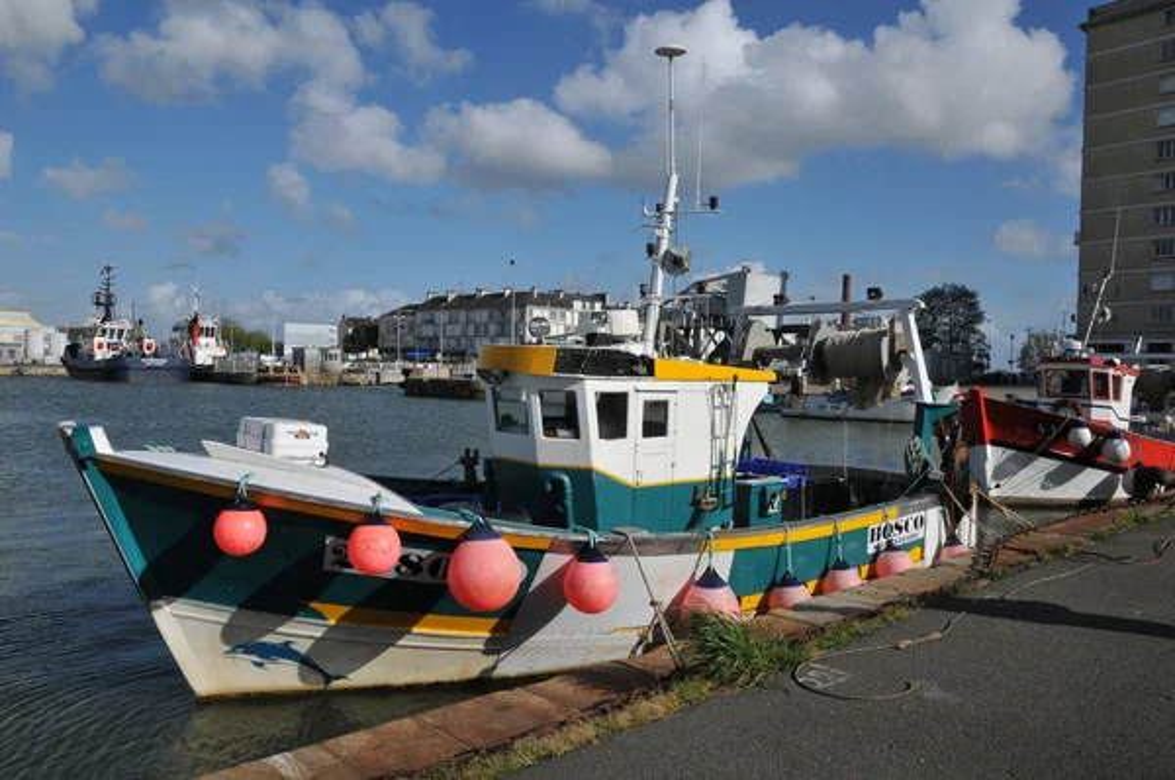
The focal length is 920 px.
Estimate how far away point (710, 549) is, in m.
7.89
